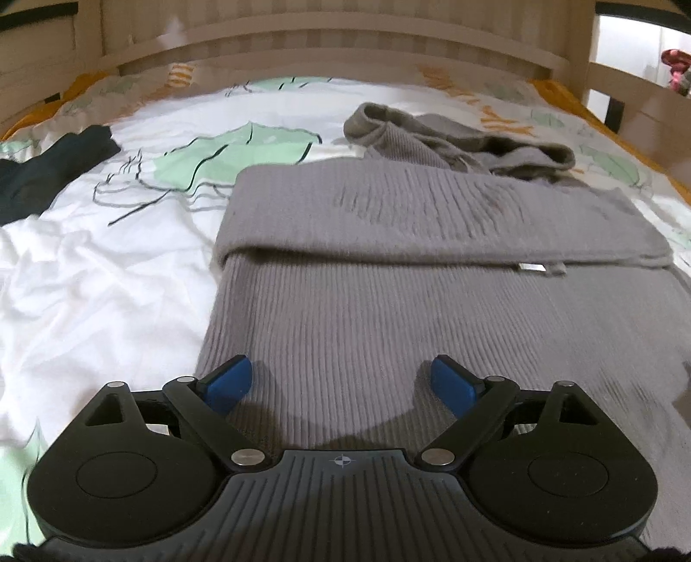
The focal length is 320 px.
For this image, is the camera closer to the spot at pixel x=98, y=317 or not, when compared with the spot at pixel x=258, y=190? Reply YES or NO.
=> YES
which is nearer, the spot at pixel x=219, y=246 or the spot at pixel x=288, y=65
Reply in plain English.
=> Between the spot at pixel x=288, y=65 and the spot at pixel x=219, y=246, the nearer to the camera turns out to be the spot at pixel x=219, y=246.
What is the distance between the camera and the spot at pixel x=375, y=124? Reply in plain English.
=> From the viewpoint of this photo, the spot at pixel x=375, y=124 is 291 millimetres away.
